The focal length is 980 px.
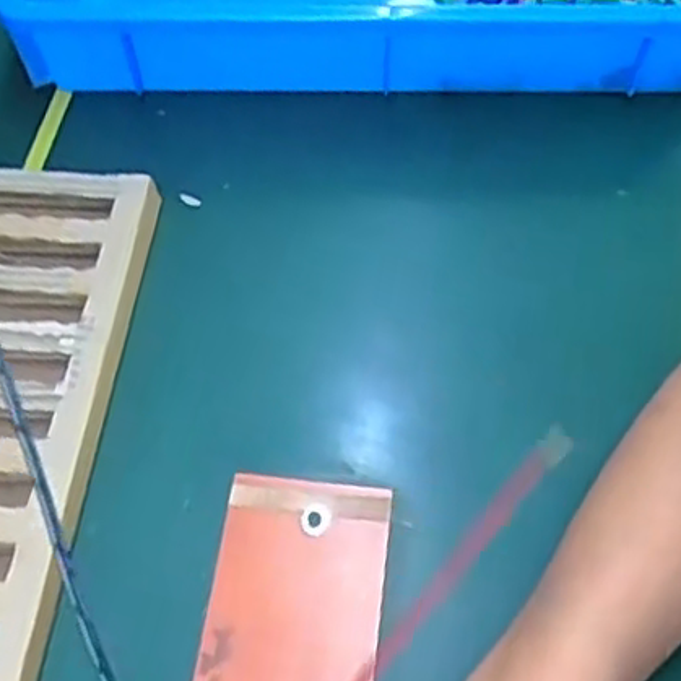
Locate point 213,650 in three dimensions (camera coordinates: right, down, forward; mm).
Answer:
(-51, 125, 418)

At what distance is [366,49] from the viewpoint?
0.532m

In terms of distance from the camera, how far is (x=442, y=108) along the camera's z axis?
0.577 meters

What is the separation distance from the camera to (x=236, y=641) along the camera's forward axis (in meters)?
0.420

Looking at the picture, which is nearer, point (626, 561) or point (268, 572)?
point (626, 561)

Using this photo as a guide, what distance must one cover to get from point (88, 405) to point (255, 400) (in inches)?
3.11

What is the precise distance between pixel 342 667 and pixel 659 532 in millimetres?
139

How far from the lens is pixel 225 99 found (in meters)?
0.577

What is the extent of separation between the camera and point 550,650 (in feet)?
1.179

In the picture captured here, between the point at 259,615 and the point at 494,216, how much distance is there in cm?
24.1

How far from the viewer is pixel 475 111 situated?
22.73 inches

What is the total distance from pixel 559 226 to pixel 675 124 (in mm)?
106

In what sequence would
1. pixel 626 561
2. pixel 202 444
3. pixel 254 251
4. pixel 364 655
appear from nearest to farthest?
1. pixel 626 561
2. pixel 364 655
3. pixel 202 444
4. pixel 254 251

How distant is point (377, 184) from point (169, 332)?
14.6cm

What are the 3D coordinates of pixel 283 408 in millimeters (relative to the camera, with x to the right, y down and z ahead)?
(-27, 32, 488)

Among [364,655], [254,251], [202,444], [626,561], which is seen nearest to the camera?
[626,561]

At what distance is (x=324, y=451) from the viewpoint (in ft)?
1.554

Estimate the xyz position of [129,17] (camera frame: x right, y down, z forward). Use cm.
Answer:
(-11.3, -17.2, 51.1)

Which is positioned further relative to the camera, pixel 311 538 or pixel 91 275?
pixel 91 275

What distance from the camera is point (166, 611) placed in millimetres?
440

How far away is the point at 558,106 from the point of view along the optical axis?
22.62 inches

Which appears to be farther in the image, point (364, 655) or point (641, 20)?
point (641, 20)

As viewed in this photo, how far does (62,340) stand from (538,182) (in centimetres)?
26.8
